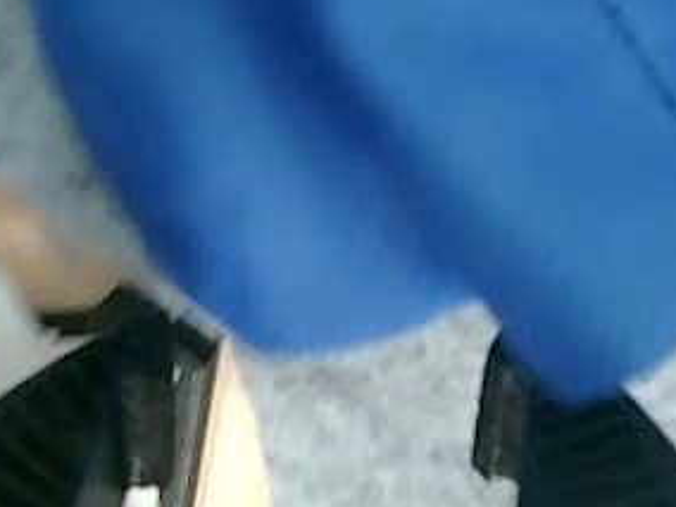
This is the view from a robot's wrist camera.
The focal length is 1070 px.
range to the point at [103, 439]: 0.106 m
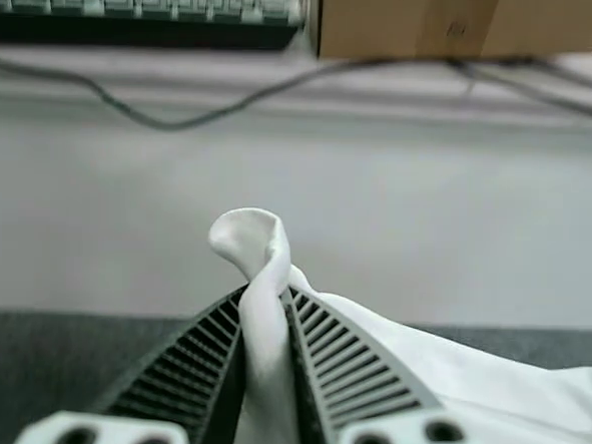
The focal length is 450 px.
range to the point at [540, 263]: 0.411 m
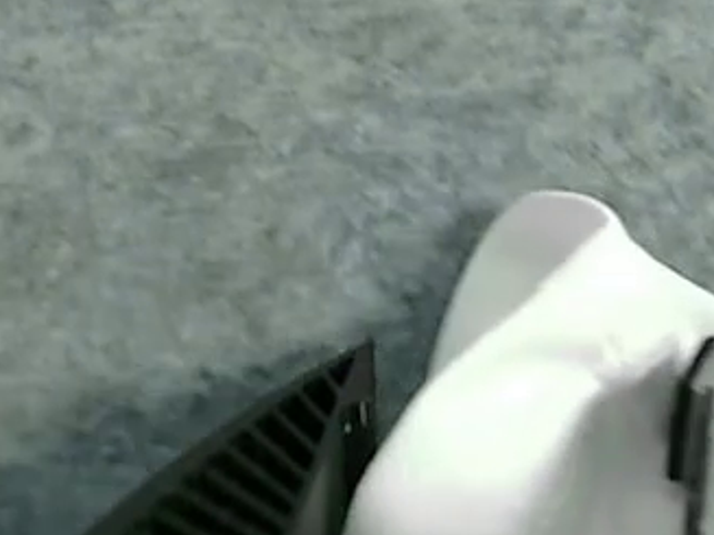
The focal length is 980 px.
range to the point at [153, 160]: 0.138 m
